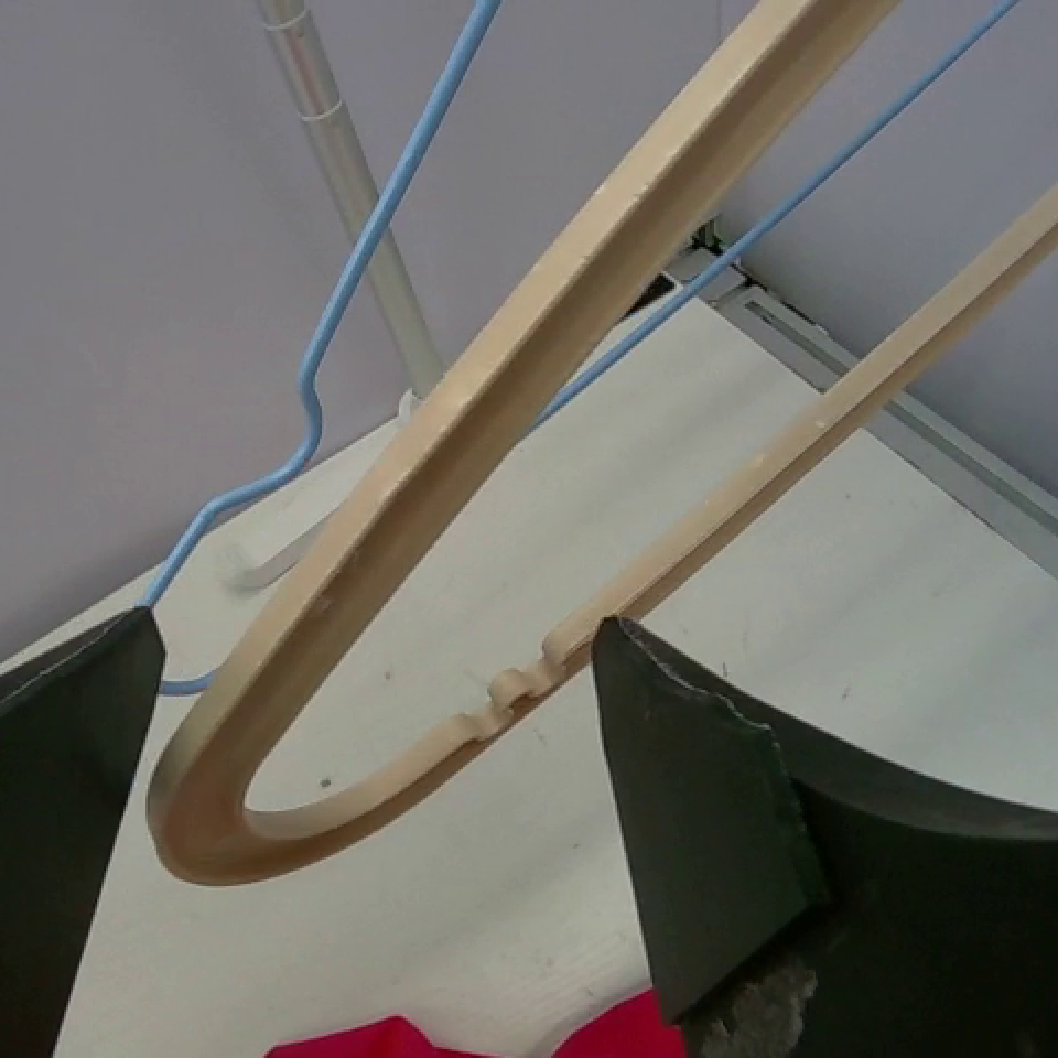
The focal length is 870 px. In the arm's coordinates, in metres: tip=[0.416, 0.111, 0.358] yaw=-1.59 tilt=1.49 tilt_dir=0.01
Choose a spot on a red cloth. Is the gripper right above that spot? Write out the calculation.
Red cloth: at (633, 1023)
Where the gripper would land: (623, 949)
Error right in the image ≈ 0.003 m
Error up in the image ≈ -0.034 m
Image right, in the arm's axes = (cos(yaw), sin(yaw)) = (cos(-1.59), sin(-1.59)) = (-0.019, -1.000)
Image up, in the arm's axes = (-sin(yaw), cos(yaw)) = (1.000, -0.019)
Move = error right · image right + error up · image up = 0.003 · (-0.019, -1.000) + (-0.034) · (1.000, -0.019) = (-0.034, -0.002) m
New position = tip + move = (0.416, 0.111) + (-0.034, -0.002) = (0.382, 0.109) m
Distance to move = √((-0.034)² + (-0.002)²) = 0.034 m
Lined up (within 0.02 m)? 0.034 ≥ 0.02, so no
